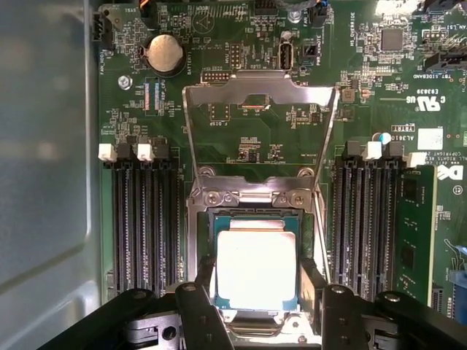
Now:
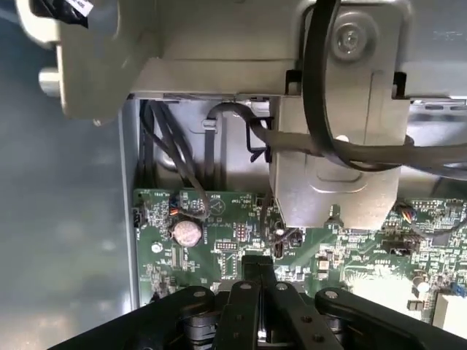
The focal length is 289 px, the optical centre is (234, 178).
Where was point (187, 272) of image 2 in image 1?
[163, 117]
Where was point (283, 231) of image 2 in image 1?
[291, 33]
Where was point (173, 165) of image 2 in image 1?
out of view
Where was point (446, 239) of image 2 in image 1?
out of view
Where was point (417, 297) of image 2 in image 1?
out of view
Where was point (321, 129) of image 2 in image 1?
out of view
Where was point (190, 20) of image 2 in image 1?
out of view
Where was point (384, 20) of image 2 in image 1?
out of view
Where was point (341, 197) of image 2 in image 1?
out of view
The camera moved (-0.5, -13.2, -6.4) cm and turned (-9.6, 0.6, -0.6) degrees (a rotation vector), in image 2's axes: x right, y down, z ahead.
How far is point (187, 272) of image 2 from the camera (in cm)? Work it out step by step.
Match in image 1: (163, 117)
Lens distortion: small
With the camera's turn undone = (163, 117) rotated by (9.6, -0.6, 0.6) degrees = (157, 63)
Parallax in y = 63 - 272 = -209 px
Pixels from centre = 63 - 178 = -115 px
Depth = (focal length · move down - pixels from centre · move ahead) / parallax = (289 · (-13.2) - (-115) · (-6.4)) / (-209) = (-3814.8 - 736) / (-209) = -4550.8 / (-209) = 21.8 cm
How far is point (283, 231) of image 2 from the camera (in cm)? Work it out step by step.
Match in image 1: (291, 33)
Lens distortion: small
With the camera's turn undone = (291, 33) rotated by (9.6, -0.6, 0.6) degrees = (296, -33)
Parallax in y = -33 - 231 = -264 px
Pixels from centre = -33 - 178 = -211 px
Depth = (focal length · move down - pixels from centre · move ahead) / parallax = (289 · (-13.2) - (-211) · (-6.4)) / (-264) = (-3814.8 - 1350.4) / (-264) = -5165.2 / (-264) = 19.6 cm
